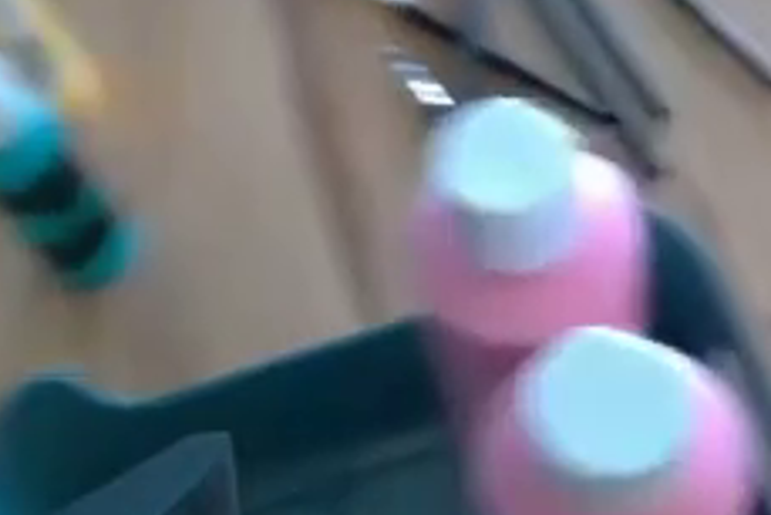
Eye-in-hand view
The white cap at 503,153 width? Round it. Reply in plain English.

In reality, the white cap at 503,153 is 3 cm wide.

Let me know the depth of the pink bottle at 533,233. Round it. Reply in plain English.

Looking through the camera, the pink bottle at 533,233 is about 20 cm away.

